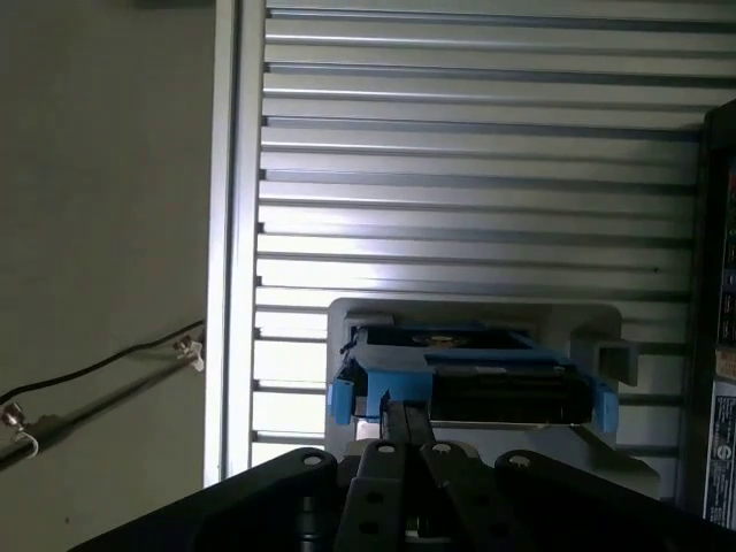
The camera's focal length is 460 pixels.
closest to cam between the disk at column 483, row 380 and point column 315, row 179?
the disk at column 483, row 380

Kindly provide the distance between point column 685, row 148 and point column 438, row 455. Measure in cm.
about 34.8 centimetres

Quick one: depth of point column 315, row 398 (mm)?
about 345 millimetres

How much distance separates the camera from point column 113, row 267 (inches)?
about 46.6 inches

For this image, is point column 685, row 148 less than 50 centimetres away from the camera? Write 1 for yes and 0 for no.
1

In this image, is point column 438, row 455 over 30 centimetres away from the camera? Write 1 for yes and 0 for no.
0

